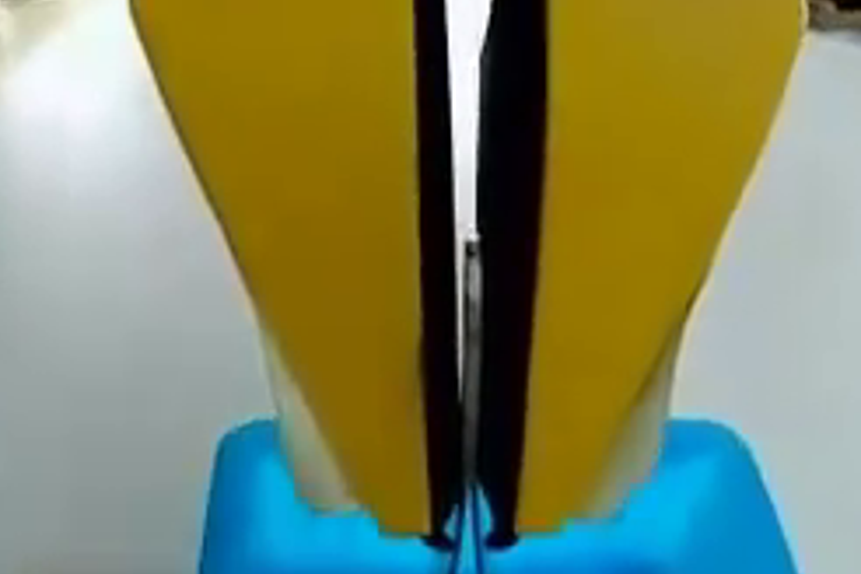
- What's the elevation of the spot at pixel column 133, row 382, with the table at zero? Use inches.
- about 0.0 inches
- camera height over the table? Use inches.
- about 6.8 inches
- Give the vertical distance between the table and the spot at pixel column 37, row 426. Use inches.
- about 0.0 inches
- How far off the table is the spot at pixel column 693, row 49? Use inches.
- about 6.2 inches
